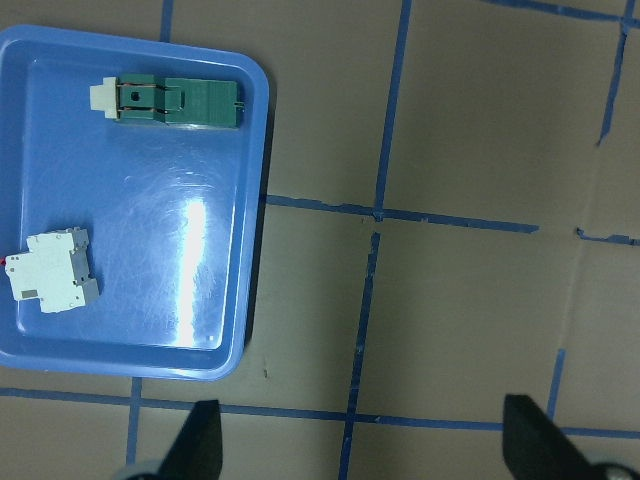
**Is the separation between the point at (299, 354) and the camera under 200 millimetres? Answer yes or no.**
No

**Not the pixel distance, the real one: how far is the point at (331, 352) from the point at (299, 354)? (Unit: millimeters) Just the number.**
36

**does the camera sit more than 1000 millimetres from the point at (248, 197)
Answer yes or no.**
No

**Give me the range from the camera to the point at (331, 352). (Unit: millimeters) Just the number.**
522

